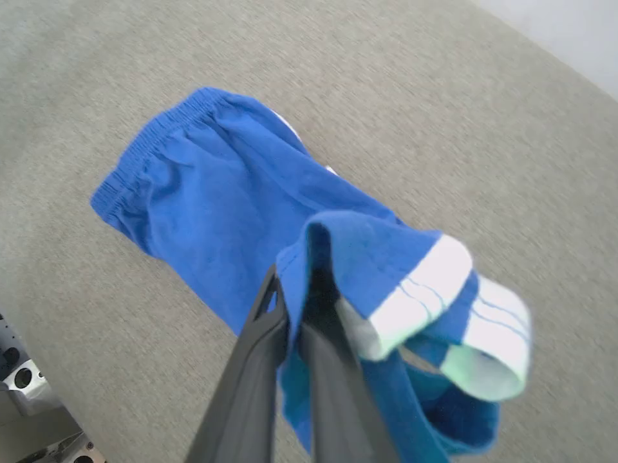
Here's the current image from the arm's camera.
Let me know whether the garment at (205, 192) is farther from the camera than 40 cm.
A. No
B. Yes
A.
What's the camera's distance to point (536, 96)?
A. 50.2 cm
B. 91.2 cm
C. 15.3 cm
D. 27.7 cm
D.
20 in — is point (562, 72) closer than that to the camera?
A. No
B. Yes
B.
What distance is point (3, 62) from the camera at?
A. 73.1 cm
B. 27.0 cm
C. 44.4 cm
B.
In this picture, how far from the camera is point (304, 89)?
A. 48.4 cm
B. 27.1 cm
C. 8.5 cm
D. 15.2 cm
B.
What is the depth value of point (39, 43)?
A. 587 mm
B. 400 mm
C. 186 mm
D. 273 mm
D.
